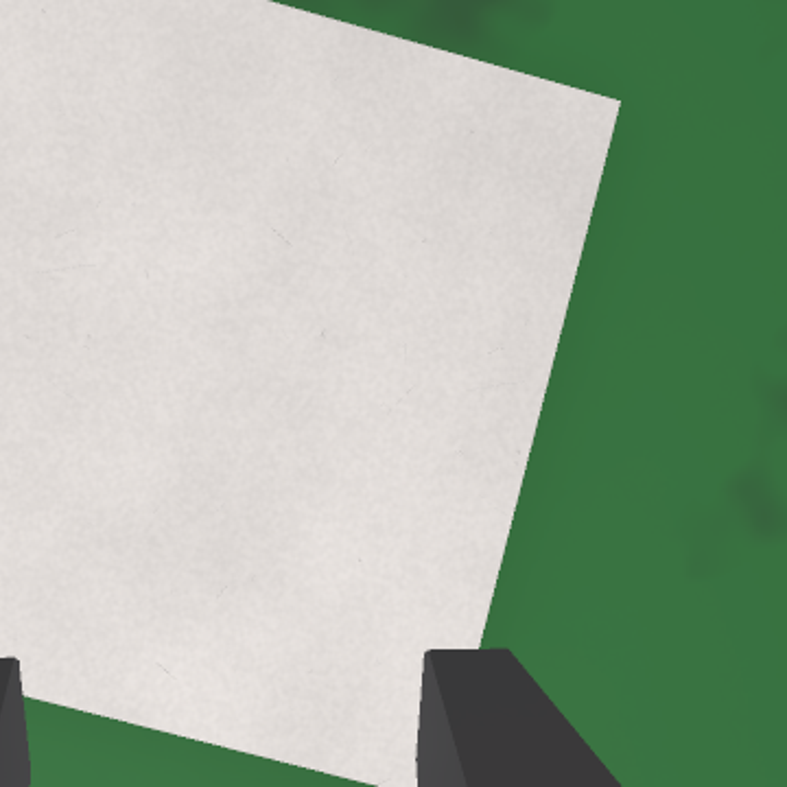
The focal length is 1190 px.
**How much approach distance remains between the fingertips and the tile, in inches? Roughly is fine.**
2 inches

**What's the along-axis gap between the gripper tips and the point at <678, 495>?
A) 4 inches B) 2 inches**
B

